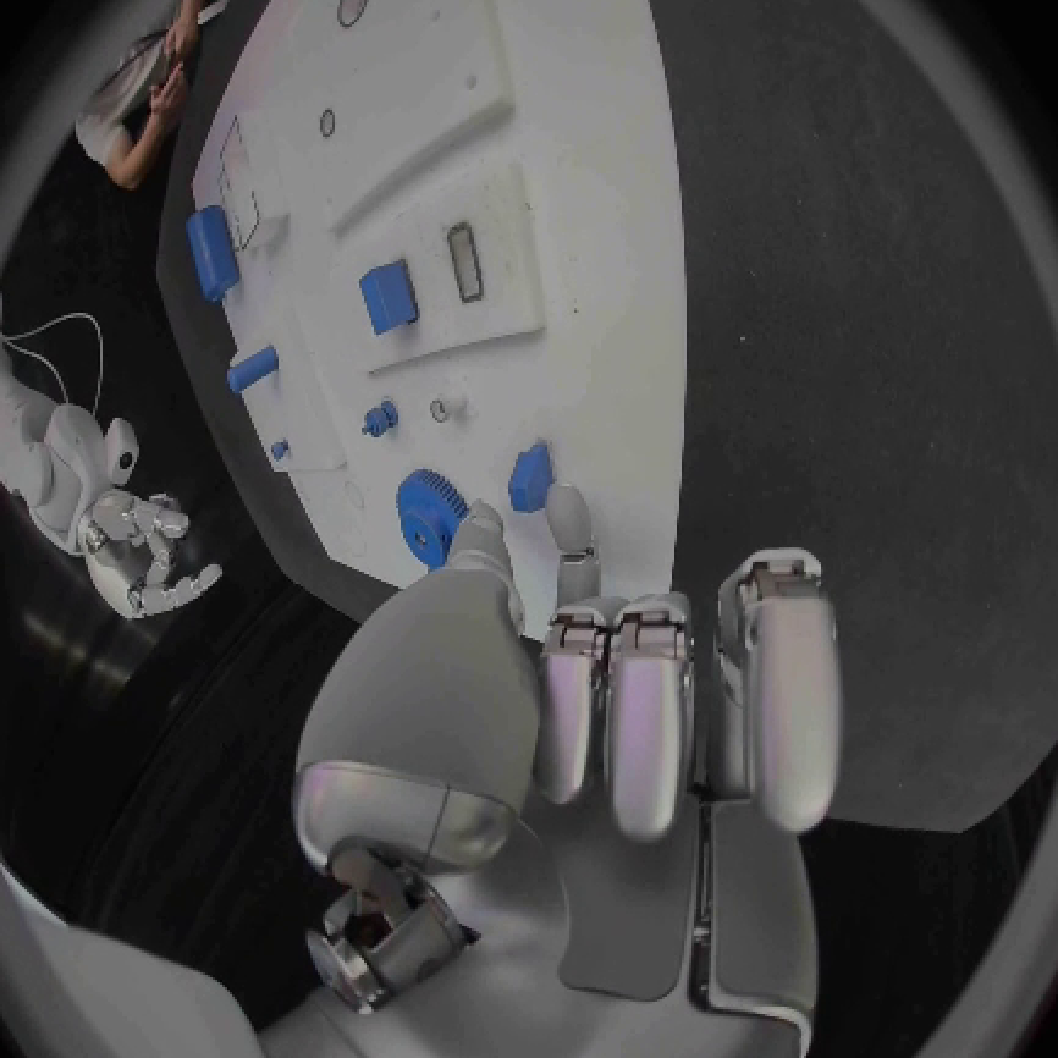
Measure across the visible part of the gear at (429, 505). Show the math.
Physical size ≈ 4.7 cm
Endpoints: (411, 549), (442, 478)
Size in the image = √((442 - 411)² + (549 - 478)²) = 77 px
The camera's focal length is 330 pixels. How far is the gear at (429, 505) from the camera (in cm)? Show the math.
Distance from the camera = focal length × physical size / size in the image = 330 × 4.7 / 77 = 20.1 cm
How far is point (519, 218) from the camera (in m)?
0.09
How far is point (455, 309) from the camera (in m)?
0.12
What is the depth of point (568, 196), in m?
0.08
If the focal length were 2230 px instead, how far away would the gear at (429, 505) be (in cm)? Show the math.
Distance from the camera = focal length × physical size / size in the image = 2230 × 4.7 / 77 = 136.1 cm
